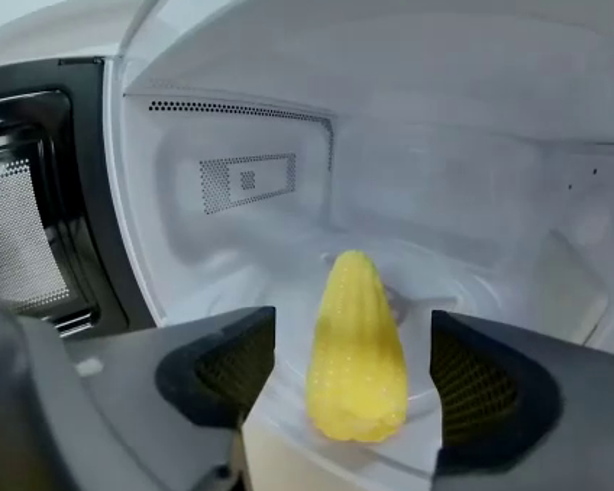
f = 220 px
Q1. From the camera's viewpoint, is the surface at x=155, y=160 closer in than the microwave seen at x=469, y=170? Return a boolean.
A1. true

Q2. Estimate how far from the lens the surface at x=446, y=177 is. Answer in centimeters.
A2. ~23.3 cm

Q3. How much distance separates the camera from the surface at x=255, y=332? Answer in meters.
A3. ~0.084 m

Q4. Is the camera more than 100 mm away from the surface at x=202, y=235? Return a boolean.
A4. true

